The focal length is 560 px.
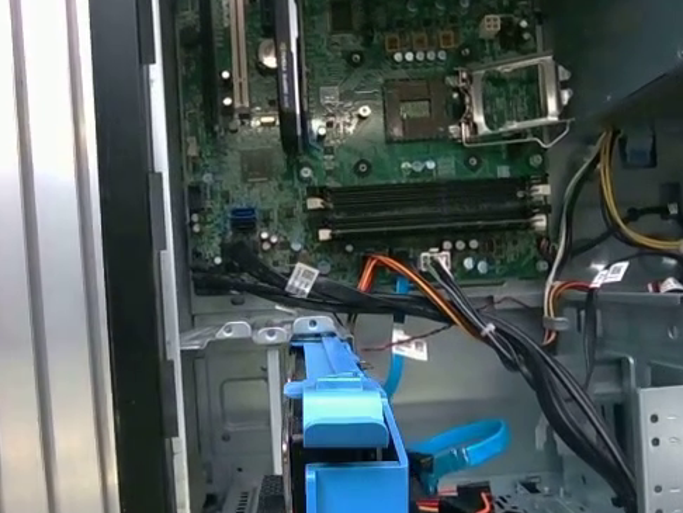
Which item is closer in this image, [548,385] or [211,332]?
[211,332]

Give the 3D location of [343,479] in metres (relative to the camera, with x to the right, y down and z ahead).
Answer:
(0.000, 0.046, 0.112)

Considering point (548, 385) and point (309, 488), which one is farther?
point (548, 385)

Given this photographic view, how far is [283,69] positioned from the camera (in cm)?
31.2

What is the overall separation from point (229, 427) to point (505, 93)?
0.979 feet

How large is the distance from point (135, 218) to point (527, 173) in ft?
0.900

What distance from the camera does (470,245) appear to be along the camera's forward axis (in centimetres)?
37.9

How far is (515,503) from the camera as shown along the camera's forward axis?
36.9 centimetres

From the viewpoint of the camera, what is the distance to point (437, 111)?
388 mm

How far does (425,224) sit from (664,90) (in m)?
0.148

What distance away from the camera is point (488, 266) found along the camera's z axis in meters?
0.386

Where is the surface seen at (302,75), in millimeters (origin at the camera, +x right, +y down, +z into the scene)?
(-22, -100, 313)

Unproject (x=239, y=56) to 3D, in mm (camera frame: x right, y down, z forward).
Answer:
(-67, -131, 370)

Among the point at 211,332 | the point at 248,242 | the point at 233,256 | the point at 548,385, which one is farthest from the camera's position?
the point at 248,242

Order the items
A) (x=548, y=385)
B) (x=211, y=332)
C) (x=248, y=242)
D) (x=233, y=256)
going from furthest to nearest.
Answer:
(x=248, y=242) → (x=233, y=256) → (x=548, y=385) → (x=211, y=332)

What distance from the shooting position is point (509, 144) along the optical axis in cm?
39.1

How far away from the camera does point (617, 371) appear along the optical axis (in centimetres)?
39.6

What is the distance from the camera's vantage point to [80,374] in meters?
0.381

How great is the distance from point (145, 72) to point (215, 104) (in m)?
0.153

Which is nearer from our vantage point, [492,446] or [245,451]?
[492,446]

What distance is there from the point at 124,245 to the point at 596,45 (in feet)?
0.944

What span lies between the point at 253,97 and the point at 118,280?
20.3 cm

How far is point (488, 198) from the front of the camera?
382 millimetres
